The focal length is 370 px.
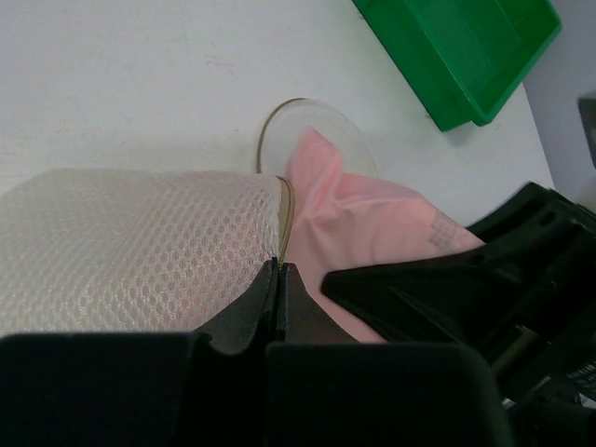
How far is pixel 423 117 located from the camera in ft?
1.512

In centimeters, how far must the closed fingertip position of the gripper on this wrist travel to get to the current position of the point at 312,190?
5.9

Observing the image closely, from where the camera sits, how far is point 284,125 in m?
0.349

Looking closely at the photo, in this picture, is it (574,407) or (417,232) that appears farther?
(574,407)

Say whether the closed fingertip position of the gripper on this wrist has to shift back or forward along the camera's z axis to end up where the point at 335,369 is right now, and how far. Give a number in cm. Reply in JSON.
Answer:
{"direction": "back", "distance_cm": 11.8}

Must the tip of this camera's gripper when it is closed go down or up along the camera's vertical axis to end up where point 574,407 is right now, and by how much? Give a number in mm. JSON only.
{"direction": "down", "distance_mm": 186}

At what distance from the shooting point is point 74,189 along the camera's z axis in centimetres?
24.0

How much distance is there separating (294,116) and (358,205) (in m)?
0.198

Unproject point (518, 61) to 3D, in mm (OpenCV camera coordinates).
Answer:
(334, -247, 543)

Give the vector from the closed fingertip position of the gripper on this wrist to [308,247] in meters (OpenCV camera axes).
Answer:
(0.012, -0.007, 0.041)

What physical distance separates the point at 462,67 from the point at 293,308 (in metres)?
0.561

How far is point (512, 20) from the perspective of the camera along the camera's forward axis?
2.042 ft

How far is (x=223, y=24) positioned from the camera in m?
0.339

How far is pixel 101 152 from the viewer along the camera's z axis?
262mm

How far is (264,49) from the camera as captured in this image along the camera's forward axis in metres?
0.356

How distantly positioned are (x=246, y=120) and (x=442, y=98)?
25.4cm

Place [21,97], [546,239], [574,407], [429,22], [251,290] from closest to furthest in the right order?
1. [251,290]
2. [546,239]
3. [21,97]
4. [574,407]
5. [429,22]

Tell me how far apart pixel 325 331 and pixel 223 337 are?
0.022 meters

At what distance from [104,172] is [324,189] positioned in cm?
16.5

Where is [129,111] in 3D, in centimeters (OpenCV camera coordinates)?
(-12.8, -8.8, 27.8)

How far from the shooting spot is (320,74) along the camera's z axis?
0.387 m

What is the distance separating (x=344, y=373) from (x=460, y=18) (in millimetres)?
675

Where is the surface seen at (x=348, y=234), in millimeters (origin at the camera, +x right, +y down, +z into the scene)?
(27, 4, 190)

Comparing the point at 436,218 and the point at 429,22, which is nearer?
the point at 436,218

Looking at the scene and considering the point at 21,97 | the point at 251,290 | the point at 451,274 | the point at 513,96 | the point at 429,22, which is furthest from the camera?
the point at 513,96

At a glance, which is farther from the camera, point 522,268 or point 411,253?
point 411,253

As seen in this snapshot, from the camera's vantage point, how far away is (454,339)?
174mm
